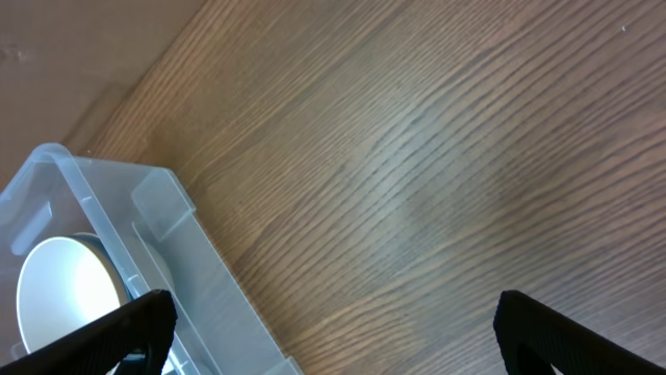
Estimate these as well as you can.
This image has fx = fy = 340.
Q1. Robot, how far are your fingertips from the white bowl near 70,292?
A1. 42.5 cm

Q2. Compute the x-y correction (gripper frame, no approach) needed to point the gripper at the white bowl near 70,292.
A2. left: 30.1 cm / down: 19.9 cm

